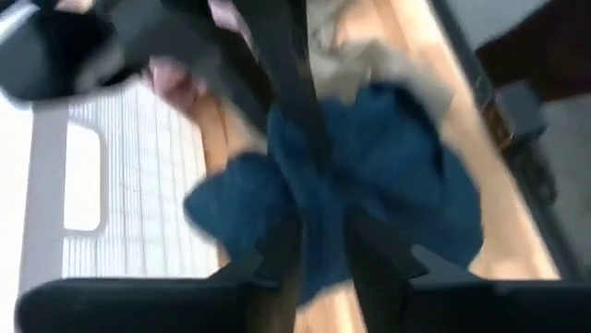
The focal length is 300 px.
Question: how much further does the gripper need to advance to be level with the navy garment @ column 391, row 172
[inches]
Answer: I'd say 1.2 inches.

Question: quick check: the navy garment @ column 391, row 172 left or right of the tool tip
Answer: Right, as far as I can tell.

